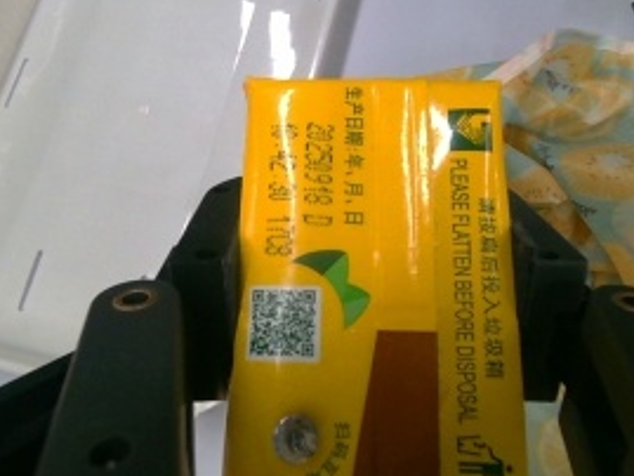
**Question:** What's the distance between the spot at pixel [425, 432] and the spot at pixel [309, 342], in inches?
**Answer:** 0.9

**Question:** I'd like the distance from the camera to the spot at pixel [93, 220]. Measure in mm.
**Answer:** 298

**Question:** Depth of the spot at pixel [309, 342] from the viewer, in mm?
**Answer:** 82

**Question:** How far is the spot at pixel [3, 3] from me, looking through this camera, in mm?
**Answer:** 313

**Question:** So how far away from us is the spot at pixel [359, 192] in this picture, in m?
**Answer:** 0.088

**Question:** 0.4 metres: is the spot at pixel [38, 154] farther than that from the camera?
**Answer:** no

